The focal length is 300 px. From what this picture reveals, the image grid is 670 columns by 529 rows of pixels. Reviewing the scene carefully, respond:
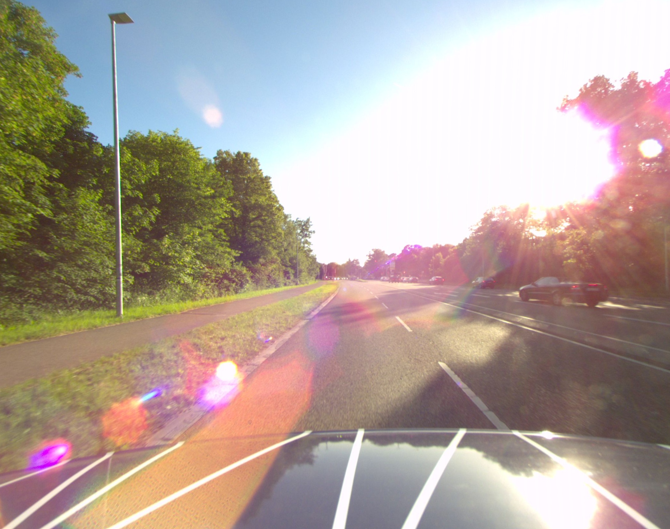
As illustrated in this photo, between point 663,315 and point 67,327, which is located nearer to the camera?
point 67,327

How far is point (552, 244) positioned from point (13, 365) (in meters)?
47.5

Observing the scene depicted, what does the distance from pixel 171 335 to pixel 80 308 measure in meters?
4.97

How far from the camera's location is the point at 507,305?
13933mm

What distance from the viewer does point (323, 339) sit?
26.3 ft

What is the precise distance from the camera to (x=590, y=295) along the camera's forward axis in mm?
10543

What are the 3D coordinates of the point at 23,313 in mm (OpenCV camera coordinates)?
(-8909, 1445, 9475)

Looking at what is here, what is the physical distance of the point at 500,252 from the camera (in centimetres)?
4825

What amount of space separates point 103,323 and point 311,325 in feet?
21.4

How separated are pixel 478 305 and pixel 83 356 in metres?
14.6

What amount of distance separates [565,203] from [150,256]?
3090cm

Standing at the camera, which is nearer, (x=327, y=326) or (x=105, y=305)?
(x=327, y=326)

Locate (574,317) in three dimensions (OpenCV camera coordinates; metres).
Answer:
(8.39, 1.84, 9.68)

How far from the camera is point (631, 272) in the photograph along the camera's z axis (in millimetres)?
24599

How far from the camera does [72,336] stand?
28.8ft

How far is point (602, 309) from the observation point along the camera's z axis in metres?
11.6

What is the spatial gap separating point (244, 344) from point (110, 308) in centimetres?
760

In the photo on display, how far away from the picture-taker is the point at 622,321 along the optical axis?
8677 millimetres

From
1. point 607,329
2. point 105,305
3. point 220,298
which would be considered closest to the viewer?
point 607,329

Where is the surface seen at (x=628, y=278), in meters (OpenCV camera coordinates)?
(26.12, 1.25, 24.38)

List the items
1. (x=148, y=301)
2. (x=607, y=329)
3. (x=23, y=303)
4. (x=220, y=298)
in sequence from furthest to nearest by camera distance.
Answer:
(x=220, y=298)
(x=148, y=301)
(x=23, y=303)
(x=607, y=329)

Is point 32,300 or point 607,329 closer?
point 607,329

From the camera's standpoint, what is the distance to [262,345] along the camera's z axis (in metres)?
7.25
